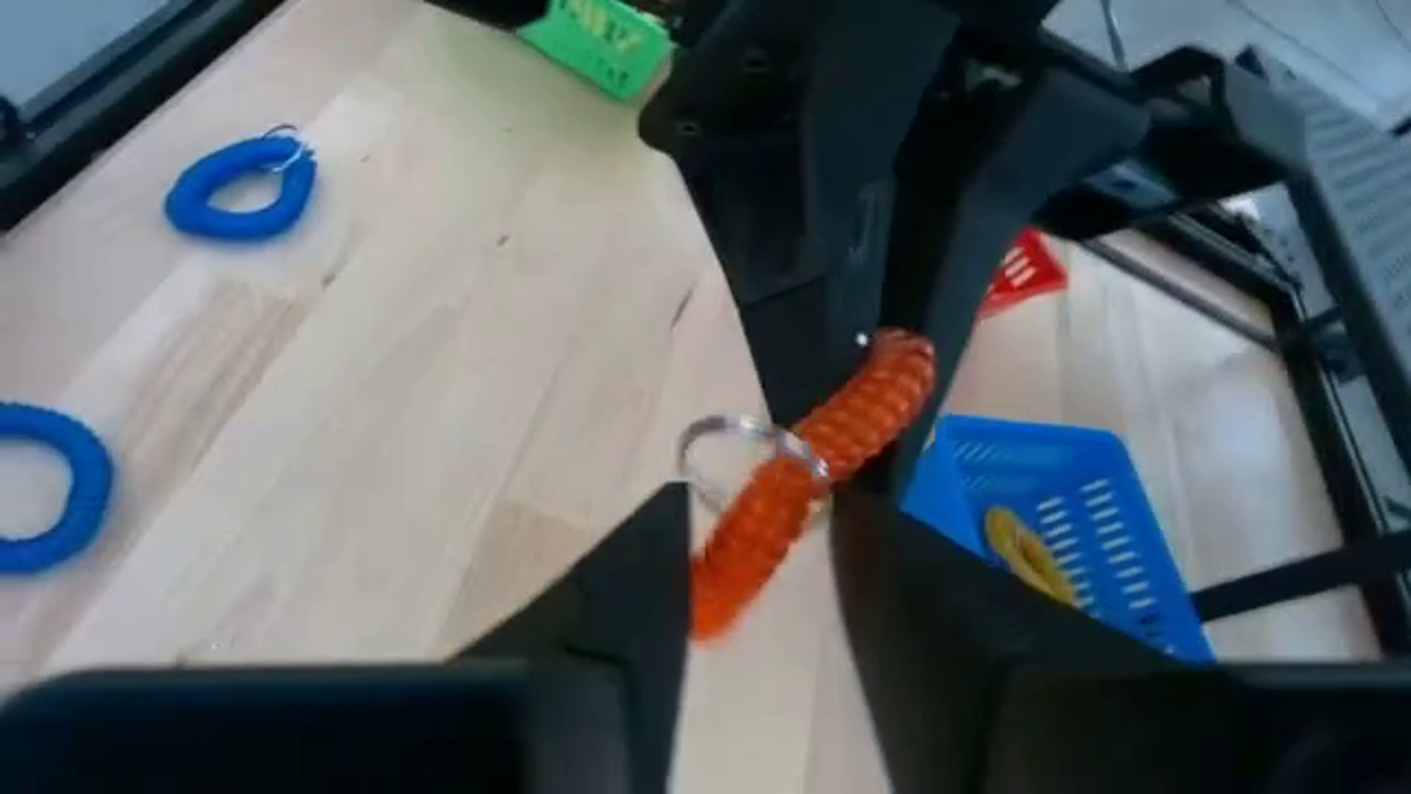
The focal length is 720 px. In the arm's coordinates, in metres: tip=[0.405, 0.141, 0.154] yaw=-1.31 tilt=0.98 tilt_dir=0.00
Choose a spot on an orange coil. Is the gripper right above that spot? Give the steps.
Orange coil: at (869, 411)
Spot straight below the gripper: (550, 695)
Offset right in the picture ≈ 0.012 m
Offset up in the picture ≈ 0.013 m
Picture right, in the arm's axes = (cos(yaw), sin(yaw)) = (cos(-1.31), sin(-1.31)) = (0.258, -0.966)
Picture up, in the arm's axes = (-sin(yaw), cos(yaw)) = (0.966, 0.258)
Move = offset right × picture right + offset up × picture up = 0.012 × (0.258, -0.966) + 0.013 × (0.966, 0.258) = (0.016, -0.008) m
Goal = tip + move = (0.405, 0.141) + (0.016, -0.008) = (0.421, 0.133) m
Distance to move = √(0.016² + (-0.008)²) = 0.018 m
Lined up (within 0.02 m)? 0.018 < 0.02, so yes
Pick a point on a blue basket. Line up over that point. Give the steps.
Blue basket: at (1041, 470)
Spot straight below the gripper: (550, 695)
Offset right in the picture ≈ 0.223 m
Offset up in the picture ≈ 0.113 m
Picture right, in the arm's axes = (cos(yaw), sin(yaw)) = (cos(-1.31), sin(-1.31)) = (0.258, -0.966)
Picture up, in the arm's axes = (-sin(yaw), cos(yaw)) = (0.966, 0.258)
Move = offset right × picture right + offset up × picture up = 0.223 × (0.258, -0.966) + 0.113 × (0.966, 0.258) = (0.167, -0.186) m
Goal = tip + move = (0.405, 0.141) + (0.167, -0.186) = (0.572, -0.045) m
Distance to move = √(0.167² + (-0.186)²) = 0.250 m
Lined up before the move (within 0.02 m)? 0.250 ≥ 0.02, so no
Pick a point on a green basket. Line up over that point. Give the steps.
Green basket: at (576, 43)
Spot straight below the gripper: (550, 695)
Offset right in the picture ≈ -0.030 m (measured parallel to the ground, though from here the point appears right of the landing spot)
Offset up in the picture ≈ 0.321 m
Picture right, in the arm's axes = (cos(yaw), sin(yaw)) = (cos(-1.31), sin(-1.31)) = (0.258, -0.966)
Picture up, in the arm's axes = (-sin(yaw), cos(yaw)) = (0.966, 0.258)
Move = offset right × picture right + offset up × picture up = -0.030 × (0.258, -0.966) + 0.321 × (0.966, 0.258) = (0.302, 0.112) m
Goal = tip + move = (0.405, 0.141) + (0.302, 0.112) = (0.707, 0.253) m
Distance to move = √(0.302² + 0.112²) = 0.322 m
Lined up before the move (within 0.02 m)? 0.322 ≥ 0.02, so no
